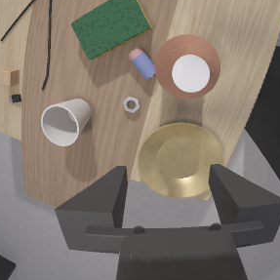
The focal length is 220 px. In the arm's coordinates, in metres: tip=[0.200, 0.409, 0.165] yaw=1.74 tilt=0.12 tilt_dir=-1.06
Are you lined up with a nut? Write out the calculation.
Nut: at (128, 106)
Where the gripper would land: (174, 97)
Gap right in the picture ≈ -0.079 m
Gap up in the picture ≈ -0.015 m
Picture right, in the arm's axes = (cos(yaw), sin(yaw)) = (cos(1.74), sin(1.74)) = (-0.168, 0.986)
Picture up, in the arm's axes = (-sin(yaw), cos(yaw)) = (-0.986, -0.168)
Move = gap right × picture right + gap up × picture up = -0.079 × (-0.168, 0.986) + (-0.015) × (-0.986, -0.168) = (0.028, -0.075) m
Target = tip + move = (0.200, 0.409) + (0.028, -0.075) = (0.228, 0.334) m
Distance to move = √(0.028² + (-0.075)²) = 0.080 m
Lined up (within 0.02 m)? 0.080 ≥ 0.02, so no
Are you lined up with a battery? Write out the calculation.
Battery: at (142, 63)
Where the gripper would land: (174, 97)
Gap right in the picture ≈ -0.051 m
Gap up in the picture ≈ 0.060 m
Picture right, in the arm's axes = (cos(yaw), sin(yaw)) = (cos(1.74), sin(1.74)) = (-0.168, 0.986)
Picture up, in the arm's axes = (-sin(yaw), cos(yaw)) = (-0.986, -0.168)
Move = gap right × picture right + gap up × picture up = -0.051 × (-0.168, 0.986) + 0.060 × (-0.986, -0.168) = (-0.051, -0.060) m
Target = tip + move = (0.200, 0.409) + (-0.051, -0.060) = (0.149, 0.349) m
Distance to move = √((-0.051)² + (-0.060)²) = 0.079 m
Lined up (within 0.02 m)? 0.079 ≥ 0.02, so no
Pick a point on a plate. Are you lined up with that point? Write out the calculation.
Plate: at (178, 159)
Where the gripper would land: (174, 97)
Gap right in the picture ≈ 0.011 m
Gap up in the picture ≈ -0.116 m
Picture right, in the arm's axes = (cos(yaw), sin(yaw)) = (cos(1.74), sin(1.74)) = (-0.168, 0.986)
Picture up, in the arm's axes = (-sin(yaw), cos(yaw)) = (-0.986, -0.168)
Move = gap right × picture right + gap up × picture up = 0.011 × (-0.168, 0.986) + (-0.116) × (-0.986, -0.168) = (0.113, 0.030) m
Target = tip + move = (0.200, 0.409) + (0.113, 0.030) = (0.313, 0.439) m
Distance to move = √(0.113² + 0.030²) = 0.117 m
Lined up (within 0.02 m)? 0.117 ≥ 0.02, so no
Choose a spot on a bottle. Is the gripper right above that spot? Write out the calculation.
Bottle: at (187, 66)
Where the gripper would land: (174, 97)
Gap right in the picture ≈ 0.012 m
Gap up in the picture ≈ 0.069 m
Picture right, in the arm's axes = (cos(yaw), sin(yaw)) = (cos(1.74), sin(1.74)) = (-0.168, 0.986)
Picture up, in the arm's axes = (-sin(yaw), cos(yaw)) = (-0.986, -0.168)
Move = gap right × picture right + gap up × picture up = 0.012 × (-0.168, 0.986) + 0.069 × (-0.986, -0.168) = (-0.070, 0.000) m
Target = tip + move = (0.200, 0.409) + (-0.070, 0.000) = (0.130, 0.409) m
Distance to move = √((-0.070)² + 0.000²) = 0.070 m
Lined up (within 0.02 m)? 0.070 ≥ 0.02, so no
